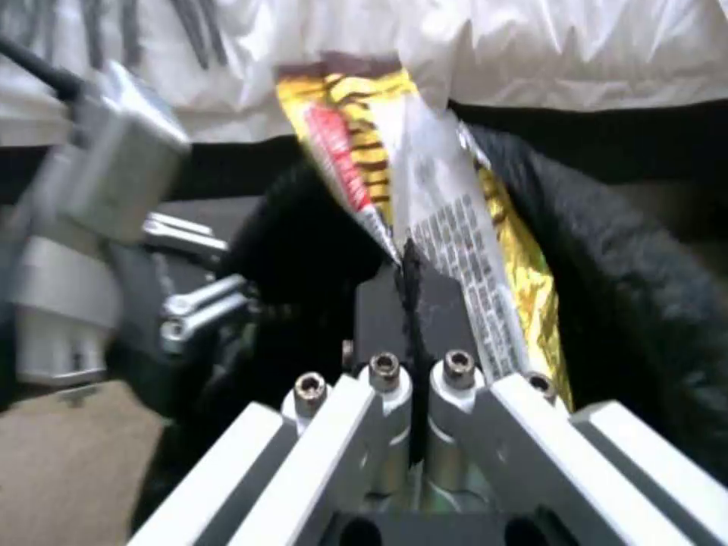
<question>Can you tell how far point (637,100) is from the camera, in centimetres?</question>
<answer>Approximately 68.5 cm.</answer>
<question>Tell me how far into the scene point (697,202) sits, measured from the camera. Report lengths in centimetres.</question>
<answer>Its depth is about 98.3 cm.</answer>
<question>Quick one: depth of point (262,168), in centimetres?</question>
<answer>63.0 cm.</answer>
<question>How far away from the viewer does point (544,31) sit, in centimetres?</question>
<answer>Around 59.4 cm.</answer>
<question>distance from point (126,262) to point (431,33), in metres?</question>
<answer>Close to 0.515 m.</answer>
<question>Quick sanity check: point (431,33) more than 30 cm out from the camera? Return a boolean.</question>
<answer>True</answer>
